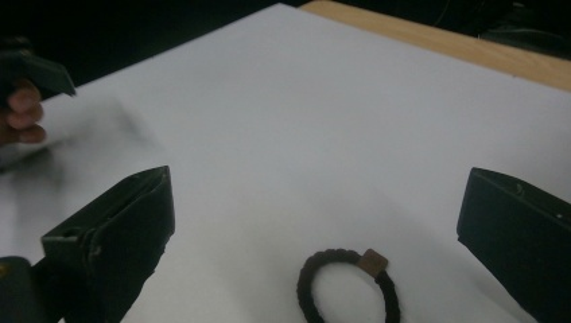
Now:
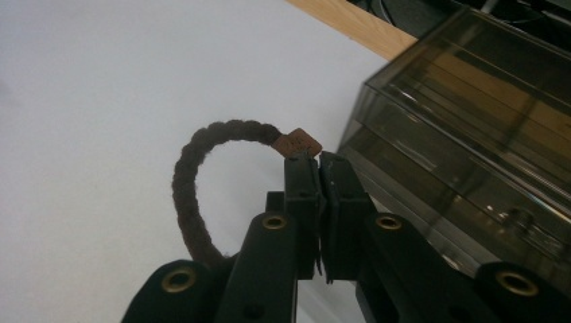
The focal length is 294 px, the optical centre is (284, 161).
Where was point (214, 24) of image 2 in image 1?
[349, 76]
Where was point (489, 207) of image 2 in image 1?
out of view
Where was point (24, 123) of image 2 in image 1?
[177, 180]
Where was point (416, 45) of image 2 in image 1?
out of view
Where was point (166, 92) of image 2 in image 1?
[310, 145]
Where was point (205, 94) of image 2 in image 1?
[354, 147]
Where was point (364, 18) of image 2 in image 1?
[516, 55]
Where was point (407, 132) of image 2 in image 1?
out of view
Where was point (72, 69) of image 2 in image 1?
[216, 127]
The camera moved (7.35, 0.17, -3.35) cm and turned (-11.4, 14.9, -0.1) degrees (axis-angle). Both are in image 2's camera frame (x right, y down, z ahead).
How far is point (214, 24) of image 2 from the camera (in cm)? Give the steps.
Same point in image 1: (349, 76)
Lens distortion: small
Without the rotation = (349, 76) rotated by (11.4, -14.9, 0.1) degrees = (274, 11)
Parallax in x = 274 - 214 = 60 px
Pixels from centre = 274 - 284 = -10 px
Depth = (focal length · move right - pixels from centre · move ahead) / parallax = (294 · 7.35 - (-10) · (-3.35)) / 60 = (2160.9 - 33.5) / 60 = 2127.4 / 60 = 35.5 cm
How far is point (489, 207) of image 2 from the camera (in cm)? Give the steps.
Same point in image 1: out of view, so can't triangulate
Depth by eye ≈ 15.8 cm
